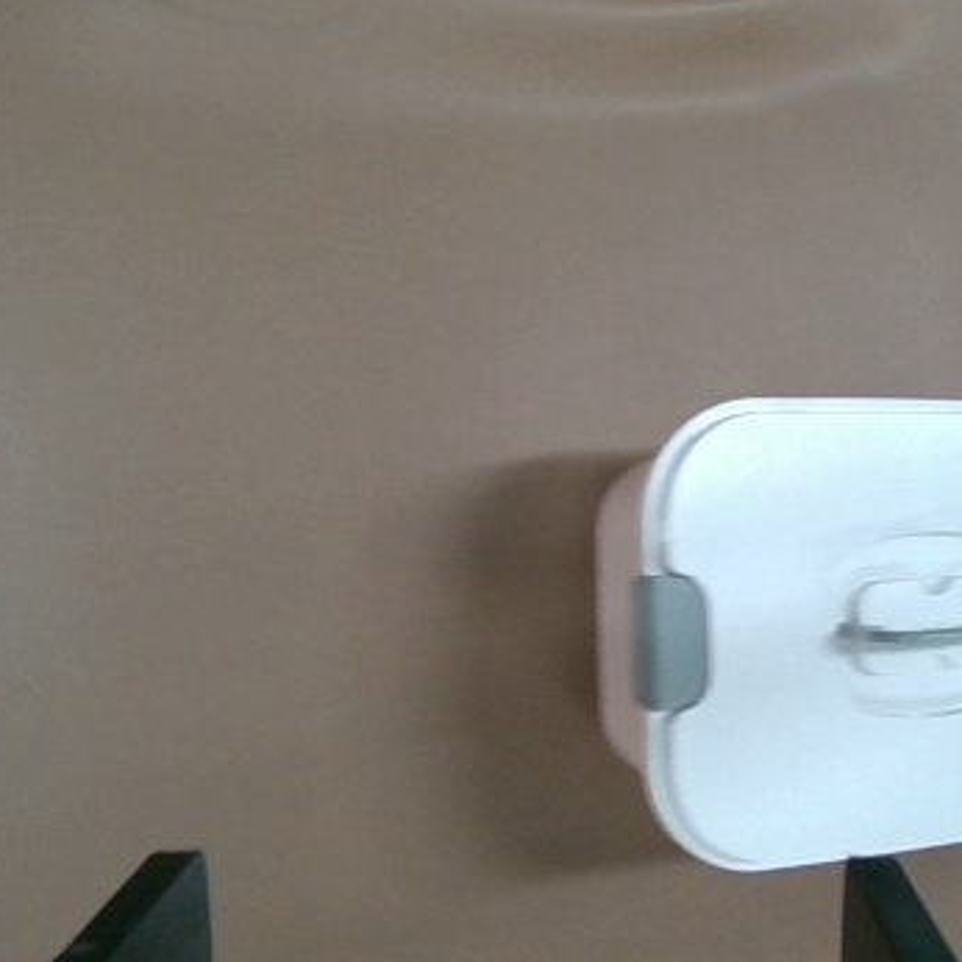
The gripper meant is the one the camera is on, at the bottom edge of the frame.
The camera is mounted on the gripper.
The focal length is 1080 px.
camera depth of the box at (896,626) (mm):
564
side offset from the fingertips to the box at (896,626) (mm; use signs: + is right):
169
